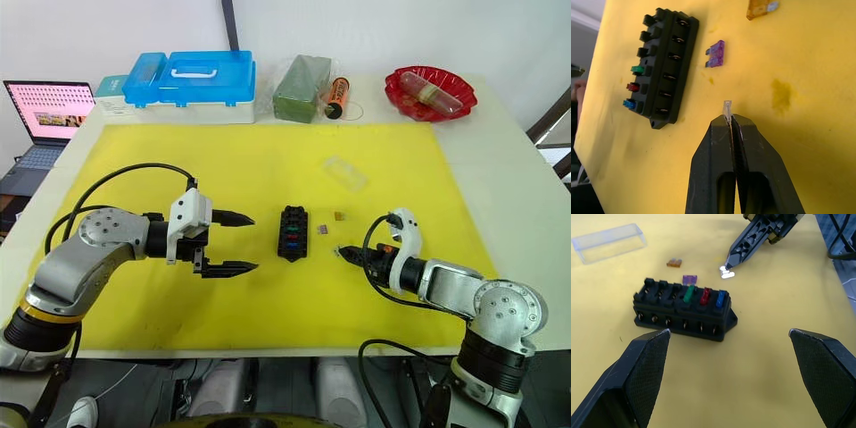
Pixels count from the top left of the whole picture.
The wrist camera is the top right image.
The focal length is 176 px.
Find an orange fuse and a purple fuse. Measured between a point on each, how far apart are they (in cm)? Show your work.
Orange fuse: at (760, 9), depth ~ 10.7 cm
Purple fuse: at (716, 54), depth ~ 12.9 cm
Difference in the image plane ~ 3.4 cm
Depth difference = 12.9 - 10.7 = 2.2 cm
Distance = sqrt(difference in the image plane**2 + depth difference**2) = sqrt(3.4**2 + 2.2**2) = 4.0 cm
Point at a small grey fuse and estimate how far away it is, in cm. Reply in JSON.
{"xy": [727, 109], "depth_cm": 10.6}
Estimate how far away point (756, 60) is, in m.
0.106
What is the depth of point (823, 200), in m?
0.073
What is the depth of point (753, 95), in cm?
10.4
